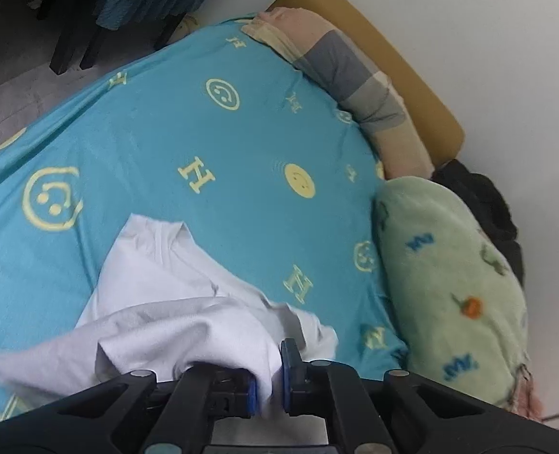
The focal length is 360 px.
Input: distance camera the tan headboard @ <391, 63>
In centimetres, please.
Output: 109.4
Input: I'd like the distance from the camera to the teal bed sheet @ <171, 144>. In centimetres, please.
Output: 45.0
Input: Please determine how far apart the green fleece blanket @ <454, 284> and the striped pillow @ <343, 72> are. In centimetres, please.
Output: 59.2
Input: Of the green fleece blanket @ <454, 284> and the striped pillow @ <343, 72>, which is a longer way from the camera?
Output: striped pillow
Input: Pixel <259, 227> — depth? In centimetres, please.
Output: 49.2
